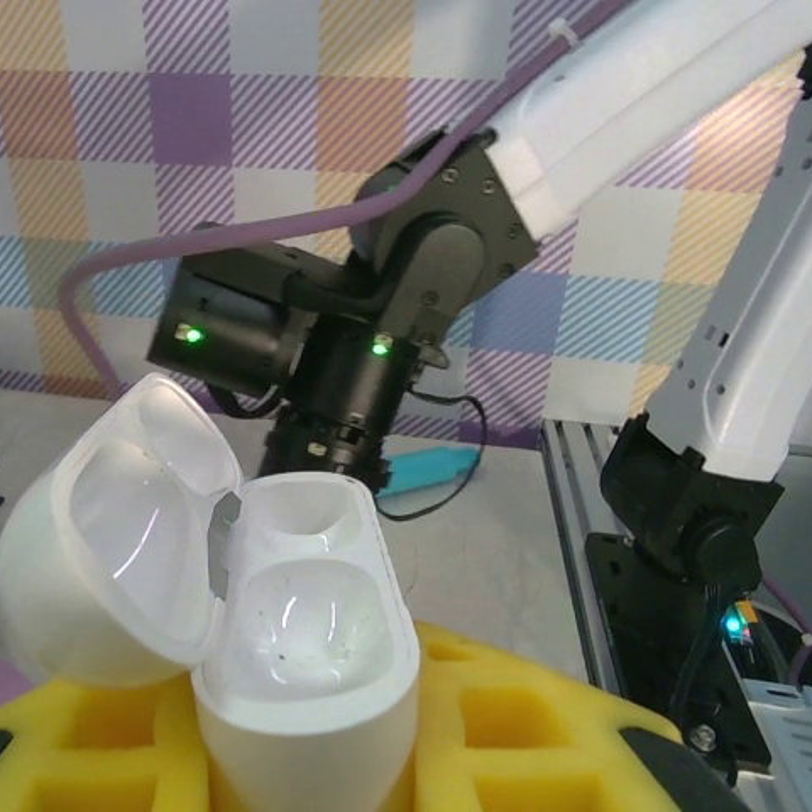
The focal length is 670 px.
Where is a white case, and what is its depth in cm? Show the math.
Location: (301, 652)
Endpoints: (47, 471), (416, 720)
Span in pixels = √((416 - 47)² + (720 - 471)²) = 445 px
Real span ≈ 4.3 cm
Distance from the camera = focal length × real span / span in pixels = 670 × 4.3 / 445 = 6.5 cm
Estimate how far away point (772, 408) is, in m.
0.344
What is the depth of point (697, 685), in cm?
39.7
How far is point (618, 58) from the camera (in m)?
0.260
